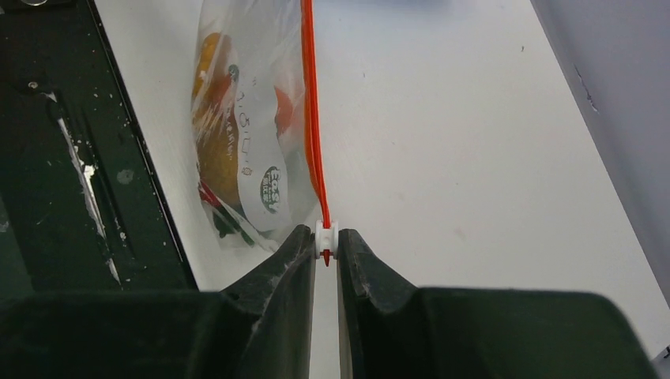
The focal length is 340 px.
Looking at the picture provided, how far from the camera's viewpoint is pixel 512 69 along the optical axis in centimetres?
57.5

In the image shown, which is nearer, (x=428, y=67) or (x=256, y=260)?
(x=256, y=260)

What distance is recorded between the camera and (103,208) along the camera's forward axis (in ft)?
1.188

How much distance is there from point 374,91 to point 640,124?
1.577ft

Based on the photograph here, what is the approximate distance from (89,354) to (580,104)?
76.7 centimetres

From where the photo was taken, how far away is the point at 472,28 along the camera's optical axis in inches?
22.21

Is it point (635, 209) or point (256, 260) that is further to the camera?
point (635, 209)

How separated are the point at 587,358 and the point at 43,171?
45.7cm

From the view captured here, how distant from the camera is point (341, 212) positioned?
44.3cm

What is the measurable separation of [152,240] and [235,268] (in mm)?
95

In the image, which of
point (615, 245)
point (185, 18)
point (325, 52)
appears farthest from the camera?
point (615, 245)

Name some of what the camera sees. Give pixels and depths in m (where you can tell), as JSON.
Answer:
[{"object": "zipper", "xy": [312, 110]}, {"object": "white slider", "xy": [325, 239], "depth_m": 0.129}]

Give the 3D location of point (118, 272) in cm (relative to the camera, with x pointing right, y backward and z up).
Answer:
(-22.5, -35.6, -8.9)

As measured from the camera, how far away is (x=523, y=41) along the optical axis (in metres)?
0.594

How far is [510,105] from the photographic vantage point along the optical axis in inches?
22.04

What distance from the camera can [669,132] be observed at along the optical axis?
21.67 inches

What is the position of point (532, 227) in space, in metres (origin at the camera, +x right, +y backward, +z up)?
(0.315, -0.531, -0.063)

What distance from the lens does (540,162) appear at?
1.832ft
